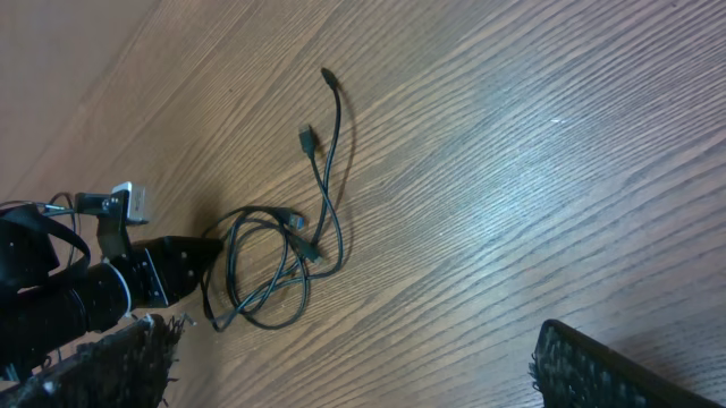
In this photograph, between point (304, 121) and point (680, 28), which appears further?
point (304, 121)

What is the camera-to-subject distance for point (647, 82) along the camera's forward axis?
0.822 ft

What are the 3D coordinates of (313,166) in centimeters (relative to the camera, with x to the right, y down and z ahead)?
(-4.5, -3.6, 36.5)

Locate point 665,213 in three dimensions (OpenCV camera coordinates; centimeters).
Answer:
(20.3, 0.7, 24.2)

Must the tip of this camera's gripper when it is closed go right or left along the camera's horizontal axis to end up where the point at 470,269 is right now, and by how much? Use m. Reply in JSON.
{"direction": "right", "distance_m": 0.092}

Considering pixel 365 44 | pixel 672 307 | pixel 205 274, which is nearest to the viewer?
pixel 672 307

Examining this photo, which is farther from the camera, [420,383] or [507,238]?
[420,383]

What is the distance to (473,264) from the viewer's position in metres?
0.30

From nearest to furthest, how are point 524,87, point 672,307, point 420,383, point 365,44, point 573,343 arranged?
point 573,343
point 672,307
point 524,87
point 420,383
point 365,44

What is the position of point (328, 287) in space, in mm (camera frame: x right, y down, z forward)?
(-32, 86, 375)

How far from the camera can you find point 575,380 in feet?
0.26

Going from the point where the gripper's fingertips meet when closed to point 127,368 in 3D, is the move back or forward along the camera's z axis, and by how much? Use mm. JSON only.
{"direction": "back", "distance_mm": 19}

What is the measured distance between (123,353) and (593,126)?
0.30 metres

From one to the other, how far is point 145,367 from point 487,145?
282 mm

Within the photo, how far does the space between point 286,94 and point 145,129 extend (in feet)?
0.93

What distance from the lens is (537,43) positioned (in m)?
0.29

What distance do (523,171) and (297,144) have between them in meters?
0.23

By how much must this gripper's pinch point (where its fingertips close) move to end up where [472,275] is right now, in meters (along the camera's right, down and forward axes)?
(0.093, 0.026, 0.208)

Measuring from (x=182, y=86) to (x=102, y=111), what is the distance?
227mm

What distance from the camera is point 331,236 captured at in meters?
0.38

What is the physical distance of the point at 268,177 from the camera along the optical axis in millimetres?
426

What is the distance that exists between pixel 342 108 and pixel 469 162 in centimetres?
14.5

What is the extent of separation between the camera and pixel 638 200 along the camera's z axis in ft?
0.82

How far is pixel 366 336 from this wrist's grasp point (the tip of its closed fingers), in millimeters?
271

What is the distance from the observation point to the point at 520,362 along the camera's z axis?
0.28 meters

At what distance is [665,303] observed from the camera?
0.24 m

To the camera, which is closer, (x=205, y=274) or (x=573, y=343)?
(x=573, y=343)
